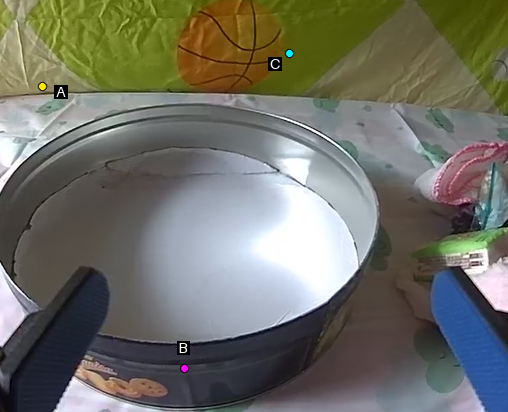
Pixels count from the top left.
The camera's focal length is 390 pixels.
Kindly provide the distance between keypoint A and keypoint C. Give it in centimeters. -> 37.9
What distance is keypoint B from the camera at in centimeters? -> 16.6
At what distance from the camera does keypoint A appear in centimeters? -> 52.0
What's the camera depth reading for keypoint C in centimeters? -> 50.8
